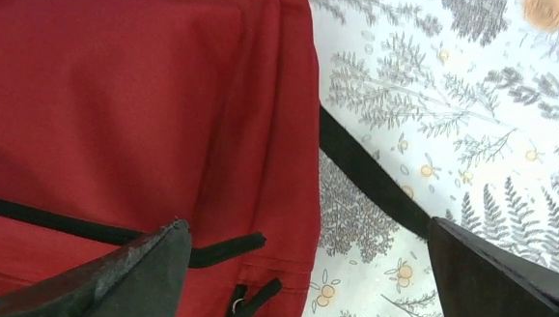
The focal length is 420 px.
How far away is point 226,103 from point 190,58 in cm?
3.2

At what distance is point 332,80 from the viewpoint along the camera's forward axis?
33.1 cm

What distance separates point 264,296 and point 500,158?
21.8 centimetres

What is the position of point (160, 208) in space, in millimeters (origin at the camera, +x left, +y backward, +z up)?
(61, -219, -26)

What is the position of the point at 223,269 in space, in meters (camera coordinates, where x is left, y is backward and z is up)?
(0.031, -0.234, -0.062)

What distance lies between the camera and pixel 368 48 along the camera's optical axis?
1.100 feet

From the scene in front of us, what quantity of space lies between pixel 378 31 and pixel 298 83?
0.12m

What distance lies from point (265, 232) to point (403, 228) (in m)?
0.12

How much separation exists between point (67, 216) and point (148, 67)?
8.3 centimetres

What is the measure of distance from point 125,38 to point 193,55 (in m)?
0.04

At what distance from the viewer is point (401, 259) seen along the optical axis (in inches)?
12.20

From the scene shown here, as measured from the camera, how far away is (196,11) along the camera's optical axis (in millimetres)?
237

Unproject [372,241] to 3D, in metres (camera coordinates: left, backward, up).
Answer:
(-0.071, -0.312, -0.063)

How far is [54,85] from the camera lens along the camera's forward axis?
0.21 meters

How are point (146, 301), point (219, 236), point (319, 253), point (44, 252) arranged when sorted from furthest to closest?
point (319, 253) > point (219, 236) > point (44, 252) > point (146, 301)

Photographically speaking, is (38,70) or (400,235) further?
(400,235)

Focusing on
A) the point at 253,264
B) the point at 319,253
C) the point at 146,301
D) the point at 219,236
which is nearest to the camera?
the point at 146,301

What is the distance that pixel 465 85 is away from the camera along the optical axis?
33.1 cm

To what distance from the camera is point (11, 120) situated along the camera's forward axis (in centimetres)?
20.2

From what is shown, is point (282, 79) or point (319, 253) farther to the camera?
point (319, 253)

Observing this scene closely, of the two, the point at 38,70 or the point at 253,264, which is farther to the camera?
the point at 253,264

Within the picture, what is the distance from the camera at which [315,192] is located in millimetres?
252

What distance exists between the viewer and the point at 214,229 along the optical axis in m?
0.23
